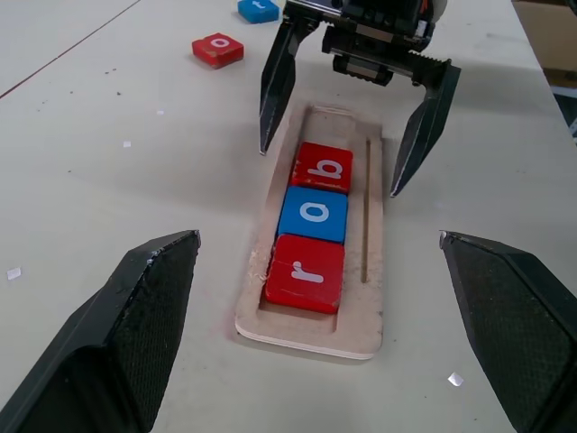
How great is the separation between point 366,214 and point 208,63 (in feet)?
0.60

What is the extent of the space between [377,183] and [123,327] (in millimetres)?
161

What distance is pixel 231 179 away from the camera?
0.660 ft

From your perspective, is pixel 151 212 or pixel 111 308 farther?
pixel 151 212

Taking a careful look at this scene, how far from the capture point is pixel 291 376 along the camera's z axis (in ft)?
0.44

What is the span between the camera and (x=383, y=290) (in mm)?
159

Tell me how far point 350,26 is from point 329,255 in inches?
4.48

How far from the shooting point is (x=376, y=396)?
0.13 metres

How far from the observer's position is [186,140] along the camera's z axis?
0.722 feet

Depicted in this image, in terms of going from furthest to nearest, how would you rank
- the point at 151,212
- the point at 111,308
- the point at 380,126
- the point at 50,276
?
the point at 380,126 > the point at 151,212 > the point at 50,276 > the point at 111,308

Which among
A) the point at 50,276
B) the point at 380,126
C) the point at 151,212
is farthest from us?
the point at 380,126

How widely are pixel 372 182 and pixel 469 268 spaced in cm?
11.4

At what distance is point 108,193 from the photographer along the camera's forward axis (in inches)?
7.43

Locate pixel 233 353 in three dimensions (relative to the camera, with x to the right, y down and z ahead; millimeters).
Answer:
(-22, 52, 138)

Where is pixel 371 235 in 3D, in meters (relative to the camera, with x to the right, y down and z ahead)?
(0.041, 0.008, 0.173)

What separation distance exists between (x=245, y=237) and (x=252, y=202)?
0.079 ft

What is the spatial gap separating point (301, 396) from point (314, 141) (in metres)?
0.15

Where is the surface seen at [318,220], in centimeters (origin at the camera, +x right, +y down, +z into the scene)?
(1.5, 0.1, 17.1)

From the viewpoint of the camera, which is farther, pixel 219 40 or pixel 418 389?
pixel 219 40

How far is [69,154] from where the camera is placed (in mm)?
205

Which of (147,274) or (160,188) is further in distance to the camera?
(160,188)

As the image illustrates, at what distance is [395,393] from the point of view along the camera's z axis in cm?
13.1

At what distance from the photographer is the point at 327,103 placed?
0.840 ft
